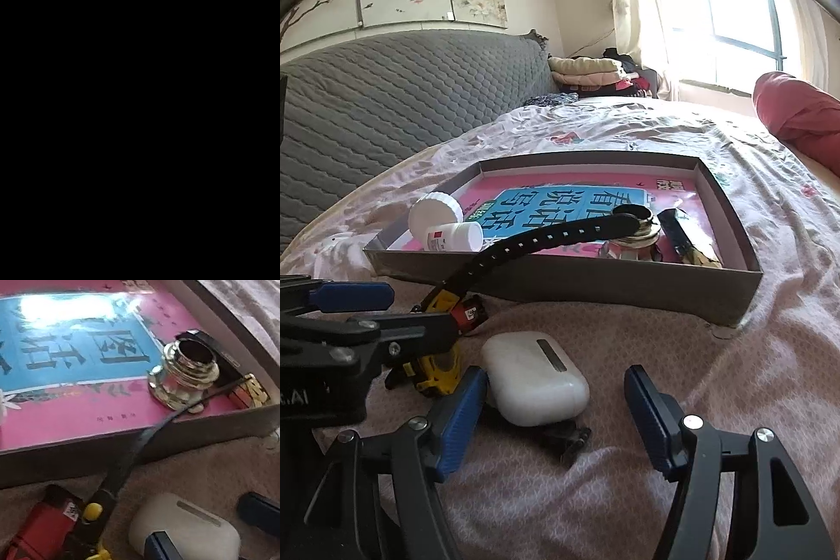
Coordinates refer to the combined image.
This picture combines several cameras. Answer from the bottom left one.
(1) Quick one: the point at <34, 323> or the point at <21, 533>, which is farther out from the camera?
Solution: the point at <34, 323>
(2) what's the gap in depth from the point at <138, 546> to the point at <220, 283>
(in cm)
Solution: 25.1 cm
(3) I want to know how far the point at <272, 514> is from the camera. (in cm)
Solution: 16.6 cm
